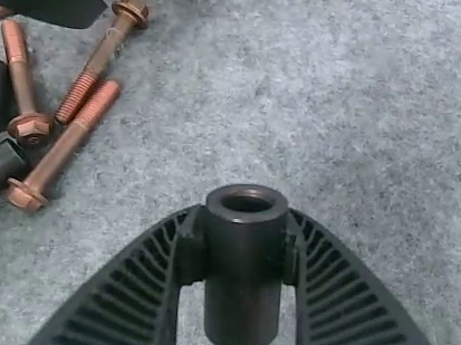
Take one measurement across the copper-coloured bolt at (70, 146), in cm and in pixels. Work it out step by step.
Real size ≈ 6.7 cm
Endpoints: (14, 205), (114, 102)
Size in the image = √((114 − 14)² + (205 − 102)²) = 144 px
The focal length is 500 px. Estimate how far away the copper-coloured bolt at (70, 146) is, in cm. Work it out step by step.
Depth = focal length × real size / size in the image = 500 × 6.7 / 144 = 23.3 cm
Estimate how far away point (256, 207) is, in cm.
13.2
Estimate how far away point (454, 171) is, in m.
0.247
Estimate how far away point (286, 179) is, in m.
0.244
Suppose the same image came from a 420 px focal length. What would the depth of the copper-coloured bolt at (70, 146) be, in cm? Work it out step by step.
Depth = focal length × real size / size in the image = 420 × 6.7 / 144 = 19.5 cm
